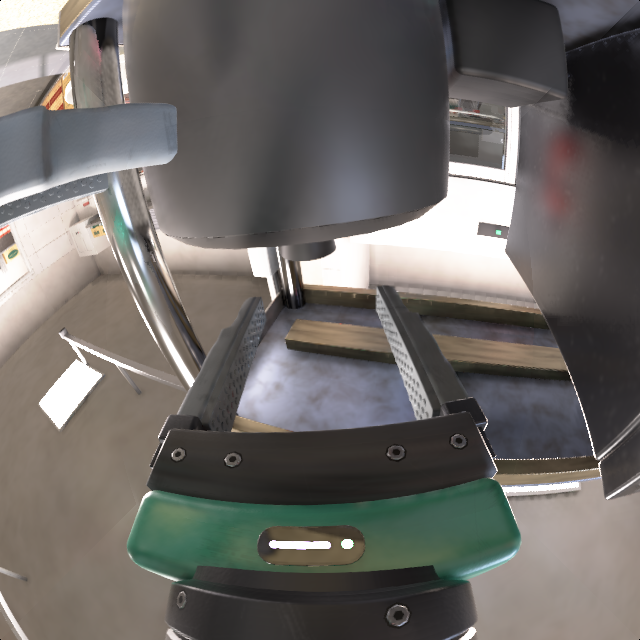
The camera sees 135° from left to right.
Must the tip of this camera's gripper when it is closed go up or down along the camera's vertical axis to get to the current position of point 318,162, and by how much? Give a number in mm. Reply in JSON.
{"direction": "up", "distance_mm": 44}

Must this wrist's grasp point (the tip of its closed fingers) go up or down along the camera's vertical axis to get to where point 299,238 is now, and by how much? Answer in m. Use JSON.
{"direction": "up", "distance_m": 0.023}

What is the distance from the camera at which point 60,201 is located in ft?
0.24

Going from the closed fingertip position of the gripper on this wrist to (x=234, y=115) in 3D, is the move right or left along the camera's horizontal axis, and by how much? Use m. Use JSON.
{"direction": "left", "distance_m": 0.029}

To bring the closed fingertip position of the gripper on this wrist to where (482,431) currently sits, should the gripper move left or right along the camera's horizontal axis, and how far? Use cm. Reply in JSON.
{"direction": "right", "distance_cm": 4.7}

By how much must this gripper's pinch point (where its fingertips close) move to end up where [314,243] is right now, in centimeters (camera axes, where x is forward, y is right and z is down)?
(1.8, -0.4, -4.3)

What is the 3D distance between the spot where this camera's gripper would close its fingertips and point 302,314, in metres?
0.31

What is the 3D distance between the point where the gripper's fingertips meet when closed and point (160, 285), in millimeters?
123

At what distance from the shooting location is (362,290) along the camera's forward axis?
459 millimetres

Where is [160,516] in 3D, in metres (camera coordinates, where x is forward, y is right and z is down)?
(0.040, -0.034, 0.041)

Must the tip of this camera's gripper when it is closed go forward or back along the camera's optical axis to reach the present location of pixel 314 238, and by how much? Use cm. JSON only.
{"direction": "back", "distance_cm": 5.9}

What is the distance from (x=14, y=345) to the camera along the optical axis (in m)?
1.98

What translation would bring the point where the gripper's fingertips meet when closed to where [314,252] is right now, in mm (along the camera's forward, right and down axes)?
(21, -4, -37)

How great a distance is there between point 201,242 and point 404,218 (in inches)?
3.68

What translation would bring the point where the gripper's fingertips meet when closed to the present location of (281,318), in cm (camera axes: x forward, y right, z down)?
(30.4, -6.7, 0.8)

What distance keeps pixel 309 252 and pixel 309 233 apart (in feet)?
0.28

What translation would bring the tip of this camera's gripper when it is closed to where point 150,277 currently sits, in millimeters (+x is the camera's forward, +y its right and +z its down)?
(5, -125, -21)

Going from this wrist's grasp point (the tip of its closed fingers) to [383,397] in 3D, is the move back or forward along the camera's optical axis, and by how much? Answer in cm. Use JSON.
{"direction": "forward", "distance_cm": 15.4}

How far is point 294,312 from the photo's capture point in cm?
48.2
